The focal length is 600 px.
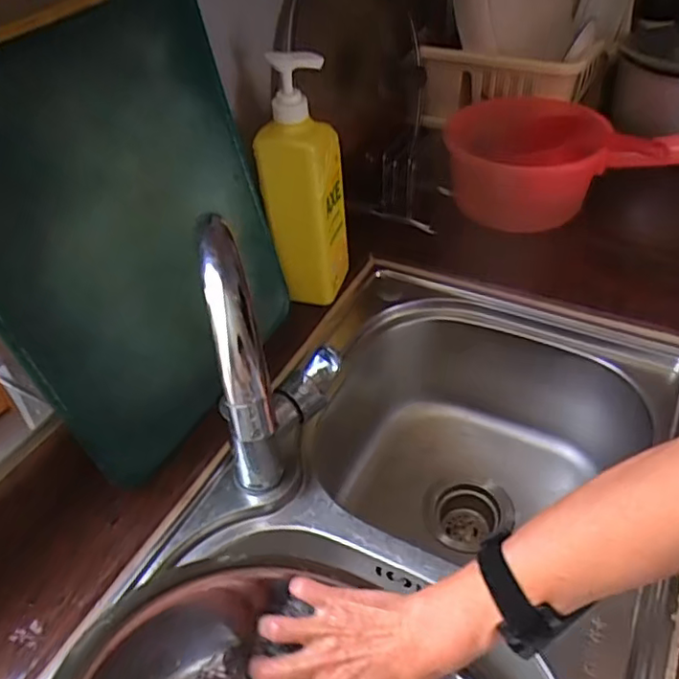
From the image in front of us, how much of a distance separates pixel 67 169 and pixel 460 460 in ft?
2.006

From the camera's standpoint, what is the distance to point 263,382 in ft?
0.989

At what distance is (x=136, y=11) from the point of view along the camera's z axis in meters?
0.455

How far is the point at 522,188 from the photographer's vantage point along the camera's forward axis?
79.2 cm

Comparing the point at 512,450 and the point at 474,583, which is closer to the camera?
the point at 474,583

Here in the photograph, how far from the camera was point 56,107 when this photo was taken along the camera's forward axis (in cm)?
43.3

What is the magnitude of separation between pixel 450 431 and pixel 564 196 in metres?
0.353

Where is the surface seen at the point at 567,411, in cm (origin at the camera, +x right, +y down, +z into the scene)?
(29.0, 9.2, 76.8)

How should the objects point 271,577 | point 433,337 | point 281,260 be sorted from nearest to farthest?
point 271,577, point 281,260, point 433,337

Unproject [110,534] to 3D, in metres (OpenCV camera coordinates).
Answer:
(-0.209, 0.179, 0.549)

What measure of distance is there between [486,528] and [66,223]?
0.611 metres

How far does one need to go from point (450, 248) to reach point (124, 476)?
568mm

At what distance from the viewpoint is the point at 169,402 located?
560mm

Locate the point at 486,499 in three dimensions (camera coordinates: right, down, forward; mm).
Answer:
(189, 207, 778)

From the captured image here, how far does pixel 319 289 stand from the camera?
73.0 cm

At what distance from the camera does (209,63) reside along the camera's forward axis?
55.1cm

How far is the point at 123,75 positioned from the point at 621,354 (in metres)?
0.592

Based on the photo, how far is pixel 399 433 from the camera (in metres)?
0.845

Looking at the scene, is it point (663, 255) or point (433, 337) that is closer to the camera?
point (433, 337)

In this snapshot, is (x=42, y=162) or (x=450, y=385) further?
(x=450, y=385)

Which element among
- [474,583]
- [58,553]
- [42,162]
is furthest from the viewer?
[58,553]

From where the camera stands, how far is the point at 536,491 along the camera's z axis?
2.595 feet

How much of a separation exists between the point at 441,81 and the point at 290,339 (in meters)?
0.502
